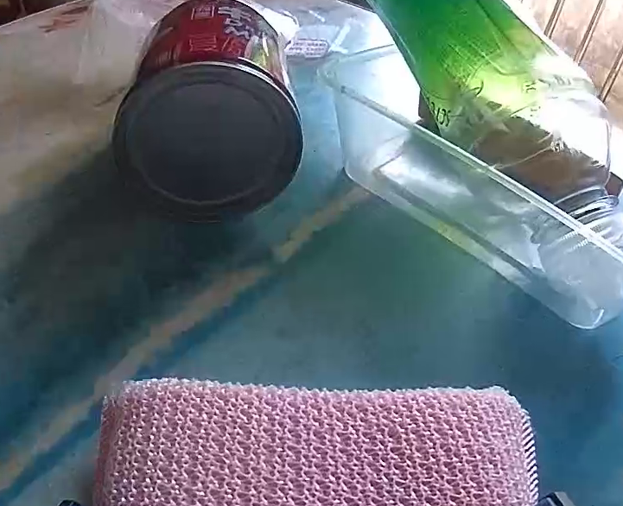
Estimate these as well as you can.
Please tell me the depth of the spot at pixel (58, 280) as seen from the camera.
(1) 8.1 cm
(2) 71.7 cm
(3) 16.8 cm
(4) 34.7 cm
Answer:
(3)
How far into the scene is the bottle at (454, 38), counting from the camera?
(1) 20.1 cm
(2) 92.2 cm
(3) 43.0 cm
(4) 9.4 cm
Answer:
(1)
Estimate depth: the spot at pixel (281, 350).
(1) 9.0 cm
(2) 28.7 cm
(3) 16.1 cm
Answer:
(3)
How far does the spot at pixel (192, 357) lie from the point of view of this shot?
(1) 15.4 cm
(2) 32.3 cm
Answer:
(1)
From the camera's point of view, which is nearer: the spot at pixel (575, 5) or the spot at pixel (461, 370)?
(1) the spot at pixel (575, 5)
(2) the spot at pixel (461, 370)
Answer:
(2)
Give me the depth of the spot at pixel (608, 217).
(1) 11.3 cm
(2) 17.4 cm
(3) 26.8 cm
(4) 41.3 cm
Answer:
(2)
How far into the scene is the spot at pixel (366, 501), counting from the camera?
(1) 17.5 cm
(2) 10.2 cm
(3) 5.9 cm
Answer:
(2)
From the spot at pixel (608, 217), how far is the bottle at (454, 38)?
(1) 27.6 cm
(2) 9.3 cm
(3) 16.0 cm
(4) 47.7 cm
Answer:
(2)
